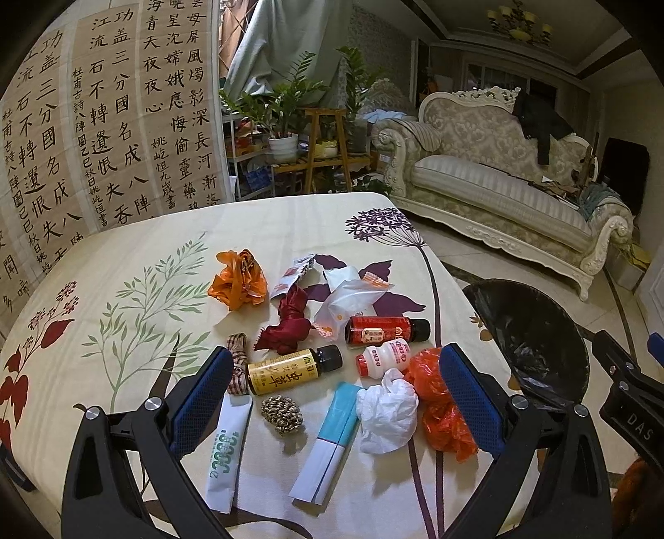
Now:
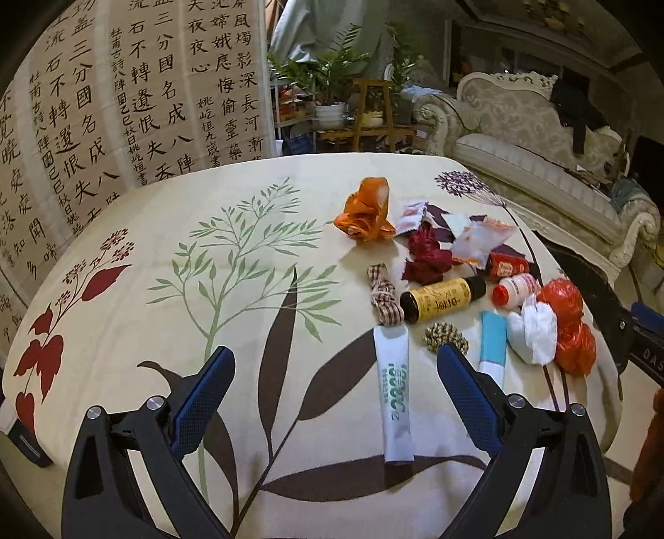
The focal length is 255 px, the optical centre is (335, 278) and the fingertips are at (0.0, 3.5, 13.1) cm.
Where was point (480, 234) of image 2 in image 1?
[342, 299]
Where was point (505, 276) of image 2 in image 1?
[373, 343]
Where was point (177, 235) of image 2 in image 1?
[107, 294]
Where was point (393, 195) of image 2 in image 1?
[291, 249]
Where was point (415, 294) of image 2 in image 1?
[251, 369]
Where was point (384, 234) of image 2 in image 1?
[253, 301]
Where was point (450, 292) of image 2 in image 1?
[289, 368]
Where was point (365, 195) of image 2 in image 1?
[227, 267]
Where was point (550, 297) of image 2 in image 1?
[416, 372]
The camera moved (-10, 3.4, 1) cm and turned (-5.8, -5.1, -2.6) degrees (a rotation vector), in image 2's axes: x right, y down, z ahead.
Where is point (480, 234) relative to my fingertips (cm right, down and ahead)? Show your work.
Match in image 1: (342, 299)
Lens distortion: too large to triangulate
Depth: about 19.0 cm
Right of the camera: about 12.4 cm
Down from the camera: about -3.8 cm
From the fingertips = (right, down, depth) - fingertips = (12.4, -3.8, 19.0) - (0.0, 3.5, 13.1) = (12.4, -7.3, 5.9) cm
Between the fingers? no
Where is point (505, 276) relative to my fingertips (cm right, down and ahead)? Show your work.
Match in image 1: (373, 343)
Lens distortion: too large to triangulate
Depth: about 18.4 cm
Right of the camera: about 14.6 cm
Down from the camera: about -0.2 cm
From the fingertips = (right, down, depth) - fingertips = (14.6, -0.2, 18.4) - (0.0, 3.5, 13.1) = (14.6, -3.7, 5.3) cm
Between the fingers? no
